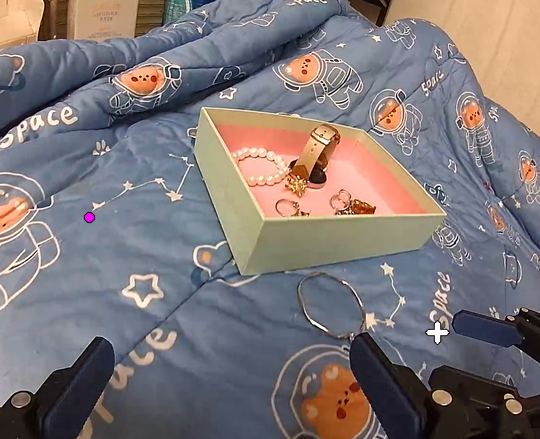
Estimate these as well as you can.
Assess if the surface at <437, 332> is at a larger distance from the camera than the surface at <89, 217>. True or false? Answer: True.
